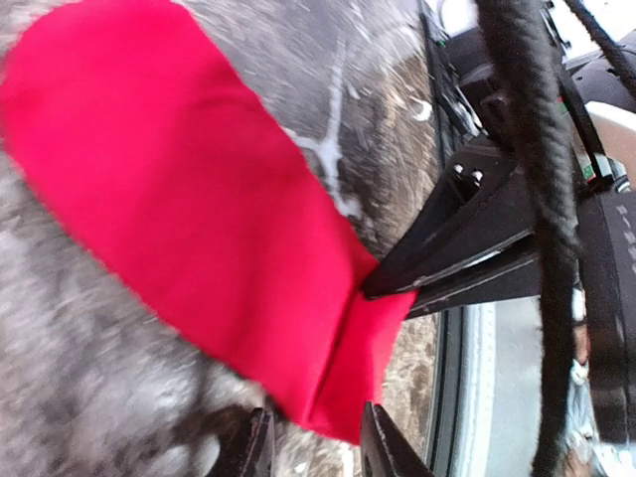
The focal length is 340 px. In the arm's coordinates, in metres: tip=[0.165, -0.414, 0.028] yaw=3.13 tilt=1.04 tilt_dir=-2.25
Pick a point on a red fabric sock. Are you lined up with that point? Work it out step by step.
Red fabric sock: pixel (137, 134)
Where the gripper would land if it went straight down: (285, 412)
Gap right in the picture ≈ -0.058 m
Gap up in the picture ≈ 0.075 m
Picture right, in the arm's axes = (cos(yaw), sin(yaw)) = (cos(3.13), sin(3.13)) = (-1.000, 0.012)
Picture up, in the arm's axes = (-sin(yaw), cos(yaw)) = (-0.012, -1.000)
Move = gap right × picture right + gap up × picture up = -0.058 × (-1.000, 0.012) + 0.075 × (-0.012, -1.000) = (0.057, -0.076) m
Target = tip + move = (0.165, -0.414) + (0.057, -0.076) = (0.222, -0.490) m
Distance to move = √(0.057² + (-0.076)²) = 0.095 m
Lined up (within 0.02 m)? 0.095 ≥ 0.02, so no
